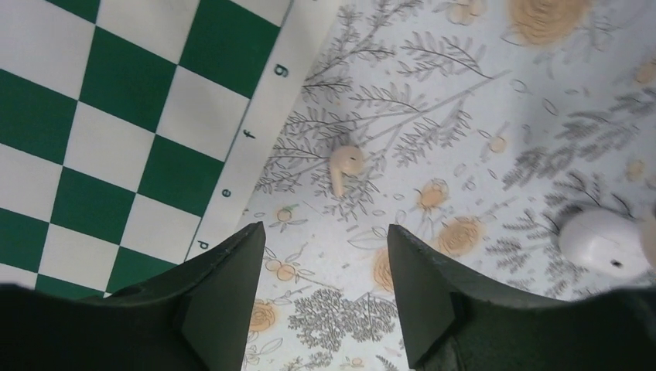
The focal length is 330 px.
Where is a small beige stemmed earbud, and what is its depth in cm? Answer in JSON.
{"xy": [344, 164], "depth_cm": 17.9}
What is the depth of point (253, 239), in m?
0.13
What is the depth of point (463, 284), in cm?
8.0
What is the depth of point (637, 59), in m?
0.18
